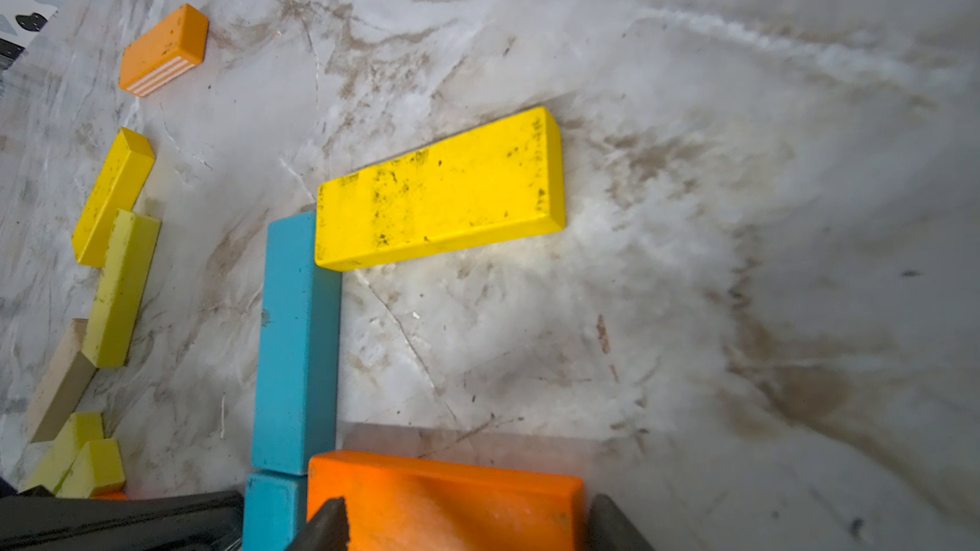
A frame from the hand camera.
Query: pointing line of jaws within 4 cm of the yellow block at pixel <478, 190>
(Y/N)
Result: N
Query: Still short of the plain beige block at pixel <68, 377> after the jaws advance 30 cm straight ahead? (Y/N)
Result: N
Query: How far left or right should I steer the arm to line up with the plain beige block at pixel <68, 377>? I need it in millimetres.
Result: 268 mm left
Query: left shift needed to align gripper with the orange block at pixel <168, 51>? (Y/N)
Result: Y
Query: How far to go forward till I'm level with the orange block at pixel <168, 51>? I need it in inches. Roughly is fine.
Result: 8 in
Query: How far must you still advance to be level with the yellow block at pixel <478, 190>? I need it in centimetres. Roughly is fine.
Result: 5 cm
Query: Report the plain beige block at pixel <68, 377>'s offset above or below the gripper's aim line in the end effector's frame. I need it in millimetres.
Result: 70 mm down
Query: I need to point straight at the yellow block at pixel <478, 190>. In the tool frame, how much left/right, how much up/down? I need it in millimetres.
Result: 2 mm right; 65 mm up
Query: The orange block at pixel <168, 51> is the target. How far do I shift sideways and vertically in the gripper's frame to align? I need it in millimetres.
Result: 185 mm left; 109 mm up
